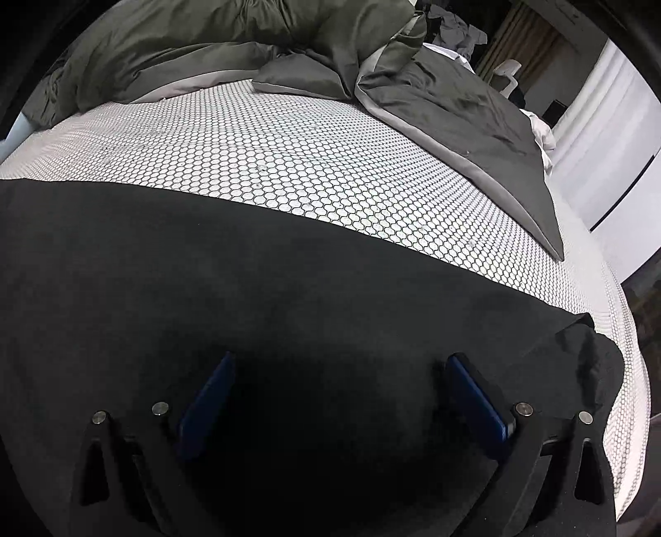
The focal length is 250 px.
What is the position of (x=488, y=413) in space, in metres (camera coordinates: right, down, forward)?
(0.054, 0.048, 0.071)

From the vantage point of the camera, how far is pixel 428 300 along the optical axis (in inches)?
6.12

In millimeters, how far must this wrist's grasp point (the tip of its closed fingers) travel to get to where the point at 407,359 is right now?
37

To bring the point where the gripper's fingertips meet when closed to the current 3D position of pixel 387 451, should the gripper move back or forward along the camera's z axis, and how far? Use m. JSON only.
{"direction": "back", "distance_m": 0.027}

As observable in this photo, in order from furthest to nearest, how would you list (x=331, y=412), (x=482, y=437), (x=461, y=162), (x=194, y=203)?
(x=461, y=162) > (x=194, y=203) > (x=331, y=412) > (x=482, y=437)

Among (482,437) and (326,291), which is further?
(326,291)

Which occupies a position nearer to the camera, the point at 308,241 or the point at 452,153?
the point at 308,241

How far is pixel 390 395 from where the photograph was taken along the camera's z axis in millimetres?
118

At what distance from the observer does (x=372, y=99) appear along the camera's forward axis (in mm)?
364

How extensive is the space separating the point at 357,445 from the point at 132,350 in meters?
0.128

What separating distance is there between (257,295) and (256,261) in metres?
0.023

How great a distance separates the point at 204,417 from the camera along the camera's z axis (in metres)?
0.070

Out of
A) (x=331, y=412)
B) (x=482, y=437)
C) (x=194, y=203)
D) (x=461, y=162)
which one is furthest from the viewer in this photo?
(x=461, y=162)

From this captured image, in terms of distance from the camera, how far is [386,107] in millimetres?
358

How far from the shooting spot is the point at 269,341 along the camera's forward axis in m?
0.121

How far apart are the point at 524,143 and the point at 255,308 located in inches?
32.97

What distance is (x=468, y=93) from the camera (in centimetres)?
47.4

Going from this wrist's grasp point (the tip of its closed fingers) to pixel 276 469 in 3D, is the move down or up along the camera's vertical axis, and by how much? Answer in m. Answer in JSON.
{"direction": "down", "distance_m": 0.050}

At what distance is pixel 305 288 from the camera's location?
0.142 metres

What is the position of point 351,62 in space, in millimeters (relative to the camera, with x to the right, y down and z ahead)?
(23, -420, 353)

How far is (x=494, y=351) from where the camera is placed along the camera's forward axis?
143 millimetres

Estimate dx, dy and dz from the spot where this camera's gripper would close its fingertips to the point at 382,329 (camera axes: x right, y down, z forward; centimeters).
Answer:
(2.3, -0.9, 0.8)

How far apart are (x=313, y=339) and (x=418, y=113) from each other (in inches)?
16.68

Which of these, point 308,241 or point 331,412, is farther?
point 308,241

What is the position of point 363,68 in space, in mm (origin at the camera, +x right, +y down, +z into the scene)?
(46, -407, 358)

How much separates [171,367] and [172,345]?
0.011m

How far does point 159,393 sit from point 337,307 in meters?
0.108
